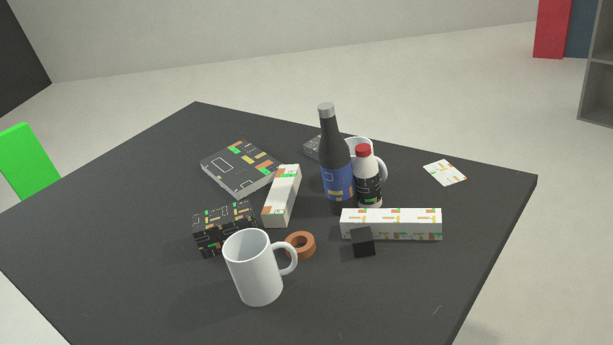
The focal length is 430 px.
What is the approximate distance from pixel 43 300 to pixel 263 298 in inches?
17.68

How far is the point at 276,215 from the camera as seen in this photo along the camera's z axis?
843 millimetres

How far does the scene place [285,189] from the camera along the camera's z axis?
901mm

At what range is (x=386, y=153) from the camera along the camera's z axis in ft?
3.314

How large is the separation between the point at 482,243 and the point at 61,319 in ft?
2.477

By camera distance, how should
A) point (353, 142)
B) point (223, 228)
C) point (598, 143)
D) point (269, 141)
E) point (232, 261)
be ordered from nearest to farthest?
point (232, 261) < point (223, 228) < point (353, 142) < point (269, 141) < point (598, 143)

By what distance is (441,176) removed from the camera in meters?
0.901

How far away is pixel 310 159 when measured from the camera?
3.451 feet

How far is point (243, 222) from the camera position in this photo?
80.2 centimetres

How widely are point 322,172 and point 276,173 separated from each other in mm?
211

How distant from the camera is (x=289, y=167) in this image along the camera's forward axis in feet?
3.181

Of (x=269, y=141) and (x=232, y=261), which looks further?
(x=269, y=141)

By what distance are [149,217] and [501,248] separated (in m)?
0.734

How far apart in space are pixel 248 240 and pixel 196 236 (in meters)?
0.126

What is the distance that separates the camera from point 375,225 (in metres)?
0.766

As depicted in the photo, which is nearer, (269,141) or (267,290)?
(267,290)

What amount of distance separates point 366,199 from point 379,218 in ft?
0.256

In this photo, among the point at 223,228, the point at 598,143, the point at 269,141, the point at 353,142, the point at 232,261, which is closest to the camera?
the point at 232,261

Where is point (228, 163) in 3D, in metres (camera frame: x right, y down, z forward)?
(-0.192, -0.023, 1.058)

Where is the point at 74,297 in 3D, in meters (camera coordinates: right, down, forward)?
(-0.436, 0.235, 0.807)

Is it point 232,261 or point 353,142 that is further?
point 353,142

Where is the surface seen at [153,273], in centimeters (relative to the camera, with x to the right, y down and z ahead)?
(-29.3, 19.3, 82.1)

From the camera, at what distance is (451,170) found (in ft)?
2.985
